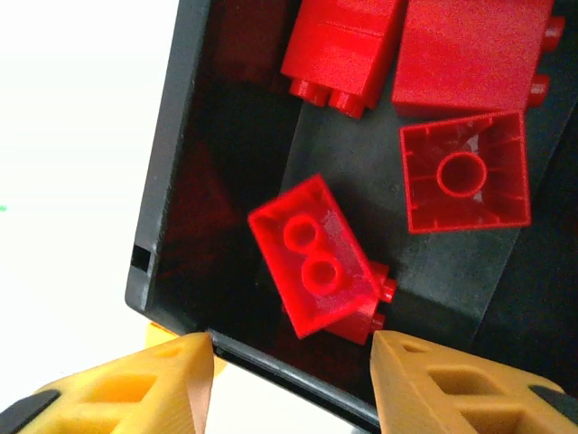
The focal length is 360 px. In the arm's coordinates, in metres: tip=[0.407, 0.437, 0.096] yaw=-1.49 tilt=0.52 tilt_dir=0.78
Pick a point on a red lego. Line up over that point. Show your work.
Red lego: pixel (344, 42)
Going straight down, the gripper lands at: (327, 307)
Gap right in the image ≈ 0.007 m
Gap up in the image ≈ 0.093 m
Image right, in the arm's axes = (cos(yaw), sin(yaw)) = (cos(-1.49), sin(-1.49)) = (0.081, -0.997)
Image up, in the arm's axes = (-sin(yaw), cos(yaw)) = (0.997, 0.081)
Move = gap right × image right + gap up × image up = 0.007 × (0.081, -0.997) + 0.093 × (0.997, 0.081) = (0.093, 0.001) m
Target = tip + move = (0.407, 0.437) + (0.093, 0.001) = (0.500, 0.438) m
Length of the move = √(0.093² + 0.001²) = 0.093 m
Lined up before the move (within 0.02 m)? 0.093 ≥ 0.02, so no
